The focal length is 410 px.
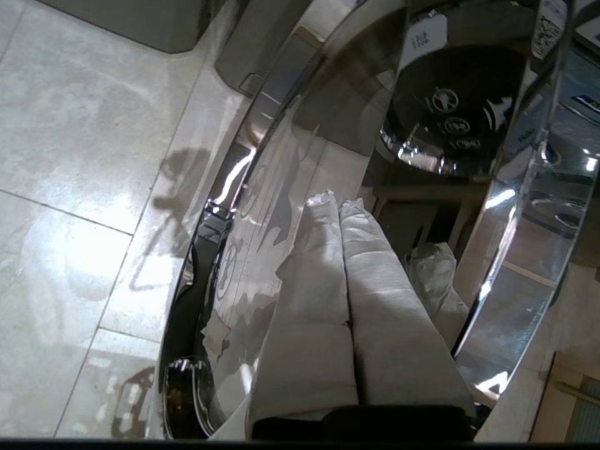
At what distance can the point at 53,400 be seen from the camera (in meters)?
0.838

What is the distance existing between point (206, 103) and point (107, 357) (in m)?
0.607

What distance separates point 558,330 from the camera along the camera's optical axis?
54.07 inches

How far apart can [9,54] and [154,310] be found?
0.593 metres

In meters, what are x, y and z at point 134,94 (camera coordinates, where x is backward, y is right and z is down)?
(-0.876, -0.360, -0.282)

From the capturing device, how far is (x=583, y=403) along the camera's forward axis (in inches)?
48.96

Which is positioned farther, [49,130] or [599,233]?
[599,233]

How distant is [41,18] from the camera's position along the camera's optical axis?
2.659ft

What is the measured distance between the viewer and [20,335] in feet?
2.669

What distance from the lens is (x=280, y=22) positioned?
0.615 metres

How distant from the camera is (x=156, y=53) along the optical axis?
889mm

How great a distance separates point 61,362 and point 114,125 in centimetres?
51.5

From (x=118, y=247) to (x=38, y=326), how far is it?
0.730ft

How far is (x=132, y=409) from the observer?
895mm

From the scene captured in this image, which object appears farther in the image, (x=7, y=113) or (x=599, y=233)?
(x=599, y=233)

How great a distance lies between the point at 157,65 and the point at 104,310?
0.549 m

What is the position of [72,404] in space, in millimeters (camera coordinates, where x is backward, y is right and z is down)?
(-852, -488, 384)

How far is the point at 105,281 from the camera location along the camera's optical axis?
34.12 inches

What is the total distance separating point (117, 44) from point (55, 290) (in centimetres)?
53.7

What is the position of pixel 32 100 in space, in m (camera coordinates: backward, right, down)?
(-0.809, -0.539, -0.250)
